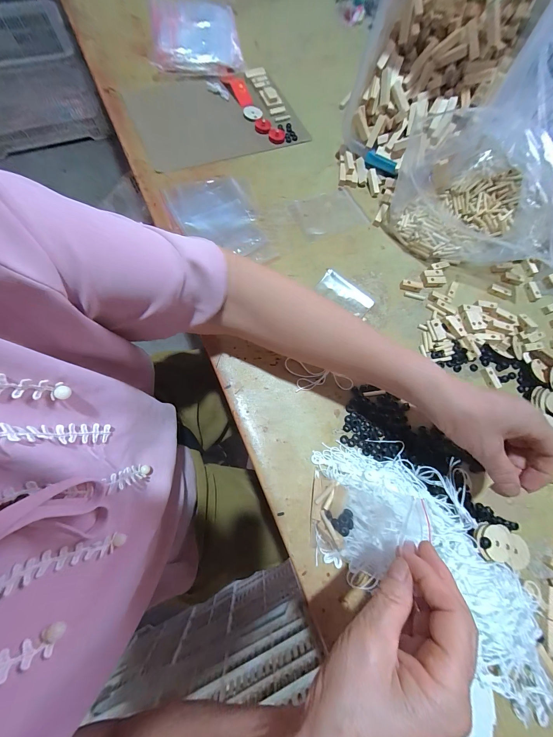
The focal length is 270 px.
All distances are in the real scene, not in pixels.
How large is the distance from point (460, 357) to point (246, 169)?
1.480 ft

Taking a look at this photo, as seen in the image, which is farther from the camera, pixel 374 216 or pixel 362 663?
pixel 374 216

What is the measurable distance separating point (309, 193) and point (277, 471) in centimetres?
43.9

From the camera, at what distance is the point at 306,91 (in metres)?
0.738

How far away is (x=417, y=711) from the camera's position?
0.137m

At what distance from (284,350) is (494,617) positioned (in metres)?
0.307

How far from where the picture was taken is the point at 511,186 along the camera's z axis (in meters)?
0.433

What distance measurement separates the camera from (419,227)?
0.413 meters

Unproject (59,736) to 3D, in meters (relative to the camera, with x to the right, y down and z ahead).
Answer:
(-0.143, 0.243, 0.176)

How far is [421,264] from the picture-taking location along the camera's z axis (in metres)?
0.419

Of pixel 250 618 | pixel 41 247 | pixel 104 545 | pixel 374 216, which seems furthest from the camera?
pixel 250 618

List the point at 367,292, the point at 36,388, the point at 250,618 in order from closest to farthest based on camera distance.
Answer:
1. the point at 36,388
2. the point at 367,292
3. the point at 250,618

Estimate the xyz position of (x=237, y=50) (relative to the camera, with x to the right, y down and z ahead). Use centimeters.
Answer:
(-8.0, -65.4, 54.6)

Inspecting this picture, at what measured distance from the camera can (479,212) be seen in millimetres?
446

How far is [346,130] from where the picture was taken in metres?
0.468

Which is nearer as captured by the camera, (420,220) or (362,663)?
(362,663)

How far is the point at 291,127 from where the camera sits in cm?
50.6

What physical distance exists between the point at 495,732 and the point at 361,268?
1.710 feet

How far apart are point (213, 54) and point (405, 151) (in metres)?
0.457

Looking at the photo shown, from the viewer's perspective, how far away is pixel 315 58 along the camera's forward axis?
653 millimetres

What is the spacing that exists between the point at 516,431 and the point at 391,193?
40.9 centimetres

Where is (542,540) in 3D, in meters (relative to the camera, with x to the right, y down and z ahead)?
(0.305, 0.197, 0.305)

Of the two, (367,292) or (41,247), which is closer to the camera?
(41,247)
